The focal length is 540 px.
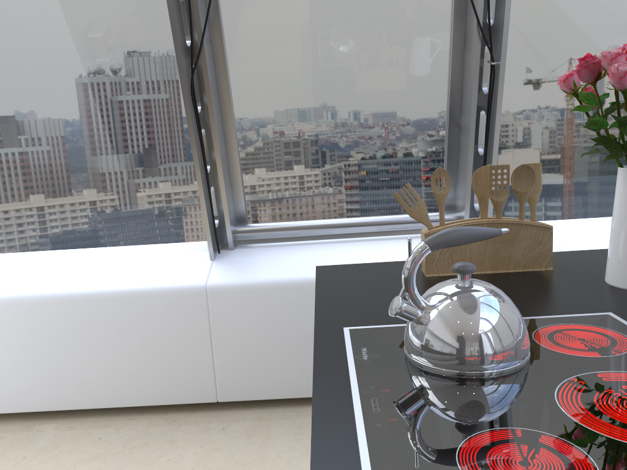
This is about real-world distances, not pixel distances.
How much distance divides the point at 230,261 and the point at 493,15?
1.68m

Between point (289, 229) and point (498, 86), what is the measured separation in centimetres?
119

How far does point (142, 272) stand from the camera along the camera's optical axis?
263 centimetres

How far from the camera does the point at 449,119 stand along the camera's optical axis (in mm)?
2668

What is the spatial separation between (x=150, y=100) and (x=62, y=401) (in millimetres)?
1511

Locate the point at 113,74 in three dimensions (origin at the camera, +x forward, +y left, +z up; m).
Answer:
(2.59, 0.95, 0.76)

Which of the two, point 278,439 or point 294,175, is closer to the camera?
point 278,439

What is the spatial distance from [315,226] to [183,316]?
2.59ft

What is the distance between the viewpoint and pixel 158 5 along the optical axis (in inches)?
96.7

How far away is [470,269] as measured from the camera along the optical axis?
3.10 ft

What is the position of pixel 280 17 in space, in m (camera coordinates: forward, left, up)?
(2.48, 0.15, 0.99)

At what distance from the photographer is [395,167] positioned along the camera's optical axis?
110 inches

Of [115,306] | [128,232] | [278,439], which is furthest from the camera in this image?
[128,232]

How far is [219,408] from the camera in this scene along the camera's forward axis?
104 inches

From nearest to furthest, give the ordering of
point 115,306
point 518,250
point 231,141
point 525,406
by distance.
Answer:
point 525,406, point 518,250, point 115,306, point 231,141

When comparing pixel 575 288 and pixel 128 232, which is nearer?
pixel 575 288

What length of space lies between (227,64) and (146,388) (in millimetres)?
1589

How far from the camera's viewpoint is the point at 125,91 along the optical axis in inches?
103

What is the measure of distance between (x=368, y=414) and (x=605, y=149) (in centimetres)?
102

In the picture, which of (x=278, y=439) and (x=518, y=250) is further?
(x=278, y=439)

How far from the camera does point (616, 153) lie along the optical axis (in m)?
1.25

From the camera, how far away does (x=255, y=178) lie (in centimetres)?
283

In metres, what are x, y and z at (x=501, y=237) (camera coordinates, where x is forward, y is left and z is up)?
(1.51, -0.52, -0.01)
